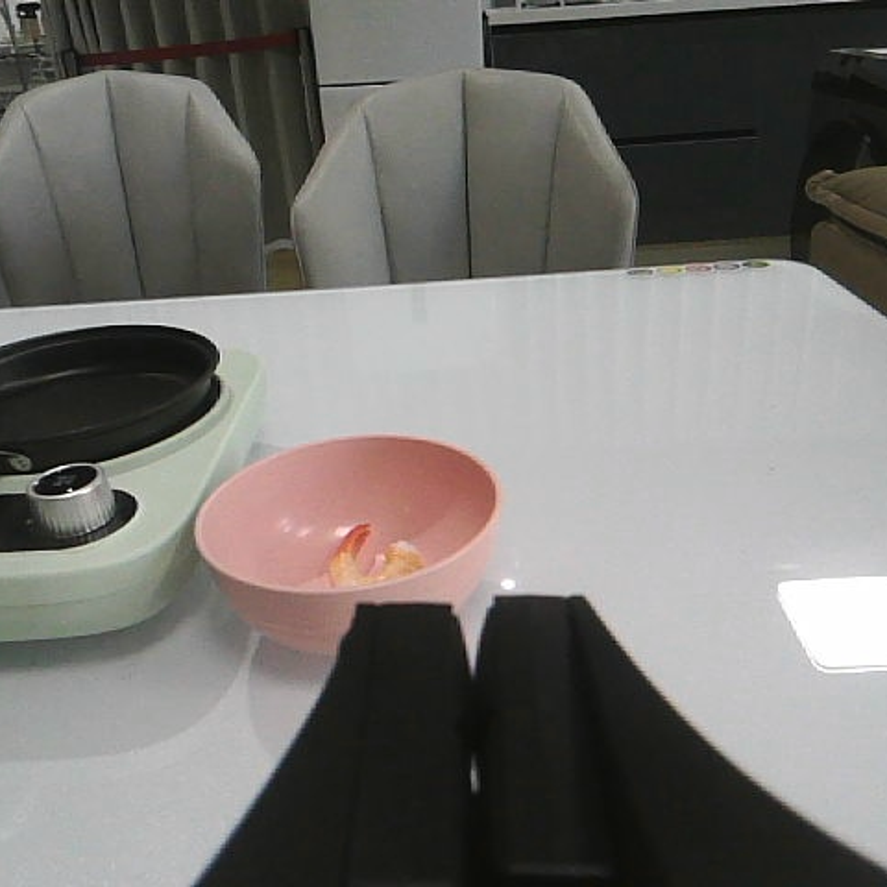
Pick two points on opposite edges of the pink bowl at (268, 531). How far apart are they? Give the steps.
Real size ≈ 12.7 cm
Opposite edges: (218, 583), (496, 485)
Size in the image = √((496 − 218)² + (583 − 485)²) = 295 px
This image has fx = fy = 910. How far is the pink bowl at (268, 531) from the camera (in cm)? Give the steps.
Depth = focal length × real size ÷ size in the image = 910 × 12.7 ÷ 295 = 39.2 cm
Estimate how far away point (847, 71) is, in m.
1.97
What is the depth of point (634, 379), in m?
0.65
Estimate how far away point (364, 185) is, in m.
1.29
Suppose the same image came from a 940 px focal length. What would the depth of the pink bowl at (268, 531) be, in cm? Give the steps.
Depth = focal length × real size ÷ size in the image = 940 × 12.7 ÷ 295 = 40.5 cm
